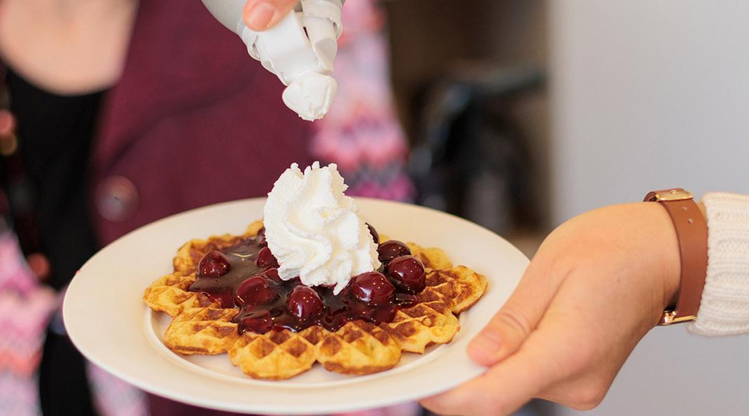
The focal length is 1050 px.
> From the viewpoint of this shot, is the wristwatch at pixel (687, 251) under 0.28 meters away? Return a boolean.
False
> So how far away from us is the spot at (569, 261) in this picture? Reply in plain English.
It's roughly 0.498 meters from the lens.
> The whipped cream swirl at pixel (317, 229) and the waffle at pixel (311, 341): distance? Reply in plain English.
Around 0.068 meters.
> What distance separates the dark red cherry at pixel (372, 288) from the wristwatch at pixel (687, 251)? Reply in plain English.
0.156 meters
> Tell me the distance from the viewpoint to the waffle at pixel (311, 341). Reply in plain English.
Close to 0.502 meters.
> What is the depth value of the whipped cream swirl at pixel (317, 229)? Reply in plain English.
That's 0.545 meters.
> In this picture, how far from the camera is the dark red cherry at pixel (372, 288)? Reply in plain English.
About 0.518 meters.
